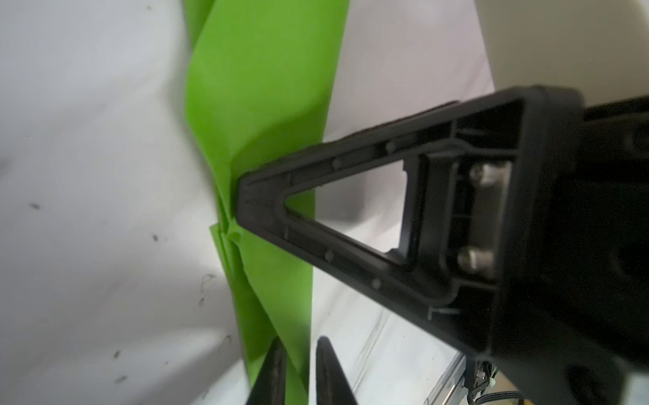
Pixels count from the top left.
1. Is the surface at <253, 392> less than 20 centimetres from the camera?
Yes
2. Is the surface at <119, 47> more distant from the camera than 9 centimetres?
No
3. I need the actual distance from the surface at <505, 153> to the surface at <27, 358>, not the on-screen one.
12.0 centimetres
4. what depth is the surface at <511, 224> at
6.7 centimetres
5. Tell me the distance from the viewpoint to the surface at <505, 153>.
6.7 centimetres
